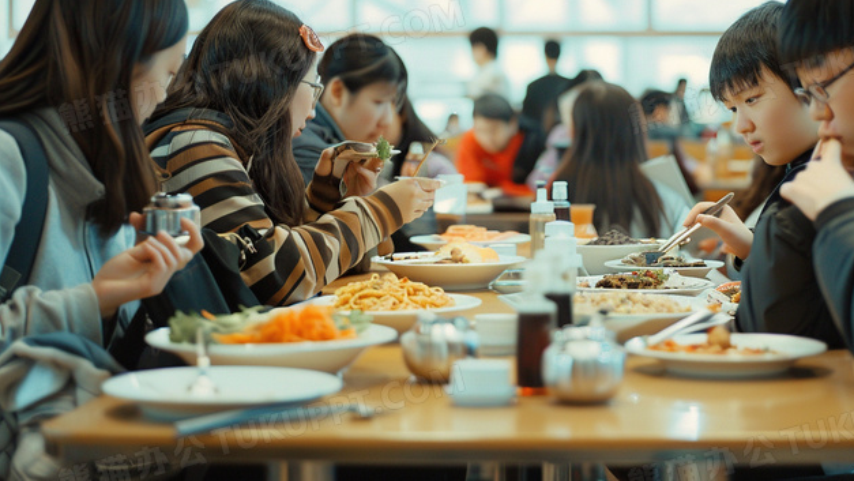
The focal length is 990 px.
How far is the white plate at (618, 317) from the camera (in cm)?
156.6
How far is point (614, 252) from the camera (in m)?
2.516
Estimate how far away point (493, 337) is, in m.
1.427
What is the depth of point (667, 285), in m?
2.129
